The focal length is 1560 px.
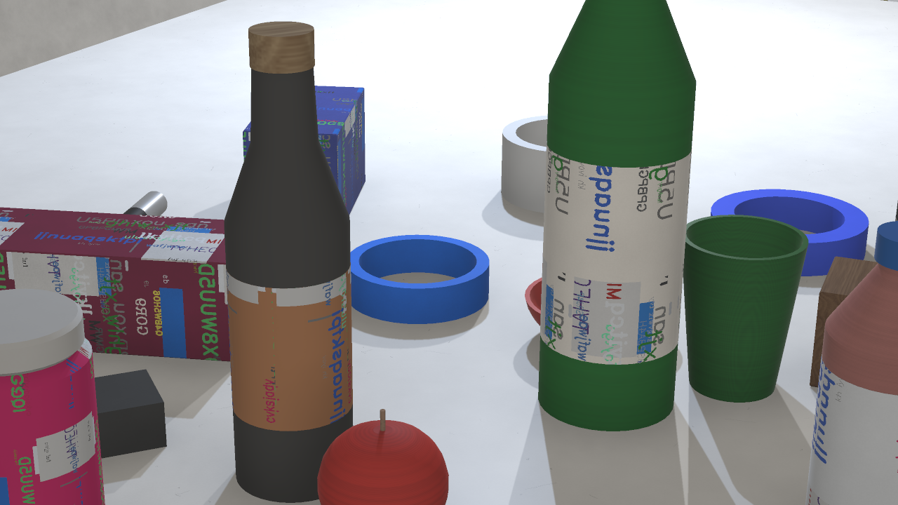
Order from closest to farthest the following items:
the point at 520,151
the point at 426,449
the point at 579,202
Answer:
1. the point at 426,449
2. the point at 579,202
3. the point at 520,151

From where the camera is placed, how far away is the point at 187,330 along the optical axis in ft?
2.992

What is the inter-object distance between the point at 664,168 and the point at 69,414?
1.042ft

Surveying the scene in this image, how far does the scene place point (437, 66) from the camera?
1.543 m

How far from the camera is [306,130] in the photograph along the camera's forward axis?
2.356 ft

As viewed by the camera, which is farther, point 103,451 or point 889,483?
point 103,451

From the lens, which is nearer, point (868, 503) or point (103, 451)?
point (868, 503)

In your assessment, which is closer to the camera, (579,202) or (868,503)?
(868,503)

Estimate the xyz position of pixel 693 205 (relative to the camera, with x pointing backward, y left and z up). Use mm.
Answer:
(-1175, -184, 36)

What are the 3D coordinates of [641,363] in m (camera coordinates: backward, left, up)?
(-0.829, -0.102, -0.059)

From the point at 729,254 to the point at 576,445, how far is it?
156 mm

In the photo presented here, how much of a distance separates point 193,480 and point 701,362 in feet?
0.947

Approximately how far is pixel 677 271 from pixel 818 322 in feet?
0.347

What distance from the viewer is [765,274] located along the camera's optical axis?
83.6 centimetres

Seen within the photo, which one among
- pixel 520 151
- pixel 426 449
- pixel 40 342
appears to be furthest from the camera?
pixel 520 151

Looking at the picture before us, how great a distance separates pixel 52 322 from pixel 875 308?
0.358 meters

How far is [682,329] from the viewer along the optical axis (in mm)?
965

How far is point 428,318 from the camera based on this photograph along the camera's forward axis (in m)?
0.968

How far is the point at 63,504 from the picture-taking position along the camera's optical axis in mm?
687

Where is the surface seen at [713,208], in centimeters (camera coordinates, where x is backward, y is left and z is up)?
(-109.8, -18.7, 3.1)

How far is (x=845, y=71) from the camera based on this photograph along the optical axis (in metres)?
1.538

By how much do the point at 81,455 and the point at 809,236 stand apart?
1.813 ft

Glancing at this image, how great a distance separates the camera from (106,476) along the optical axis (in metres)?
0.791
